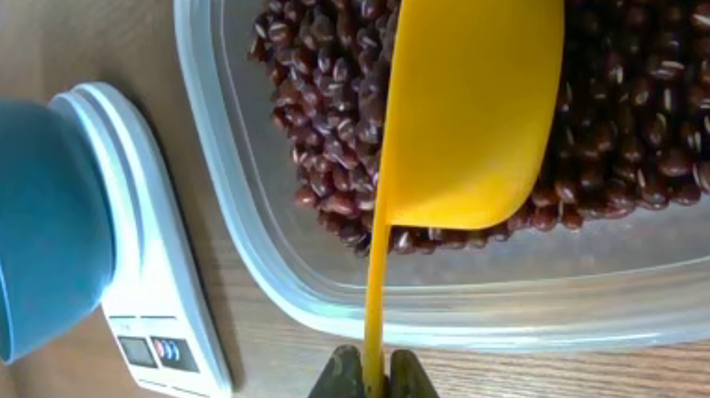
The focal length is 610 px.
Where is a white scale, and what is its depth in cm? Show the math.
Position in the image: (155, 305)
Edges: (87, 84), (182, 397)
Apparent size = √((182 − 87)² + (397 − 84)²) = 327 px
True size ≈ 21.5 cm
Depth = focal length × true size ÷ apparent size = 610 × 21.5 ÷ 327 = 40.1 cm
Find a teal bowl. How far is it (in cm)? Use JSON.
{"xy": [23, 198], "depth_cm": 31.6}
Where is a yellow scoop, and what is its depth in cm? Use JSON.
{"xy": [476, 53], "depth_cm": 11.0}
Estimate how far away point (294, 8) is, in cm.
16.5
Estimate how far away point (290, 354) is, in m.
0.316
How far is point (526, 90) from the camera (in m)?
0.114
